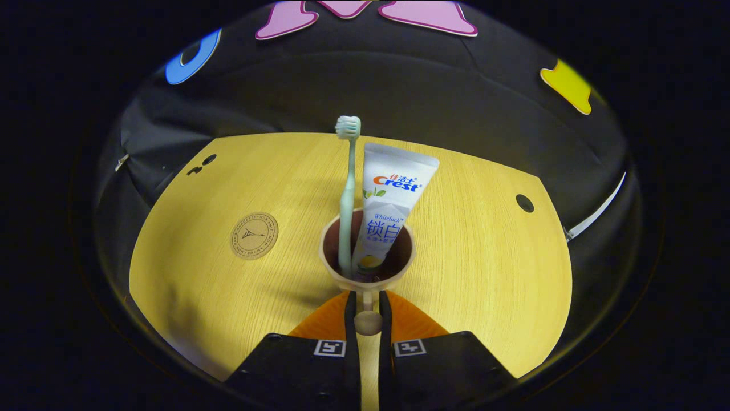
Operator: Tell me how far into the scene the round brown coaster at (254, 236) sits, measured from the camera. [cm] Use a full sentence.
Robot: The depth of the round brown coaster at (254, 236) is 22.1 cm.
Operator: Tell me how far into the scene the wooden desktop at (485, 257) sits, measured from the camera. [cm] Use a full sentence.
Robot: The depth of the wooden desktop at (485, 257) is 20.4 cm.
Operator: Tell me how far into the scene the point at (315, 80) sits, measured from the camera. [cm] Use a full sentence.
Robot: The depth of the point at (315, 80) is 24.6 cm.
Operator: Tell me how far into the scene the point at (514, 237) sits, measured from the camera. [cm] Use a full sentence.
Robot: The depth of the point at (514, 237) is 22.0 cm.
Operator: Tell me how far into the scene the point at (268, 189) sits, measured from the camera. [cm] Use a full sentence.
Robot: The depth of the point at (268, 189) is 27.4 cm.
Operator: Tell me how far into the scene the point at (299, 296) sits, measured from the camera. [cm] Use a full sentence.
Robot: The depth of the point at (299, 296) is 18.0 cm.
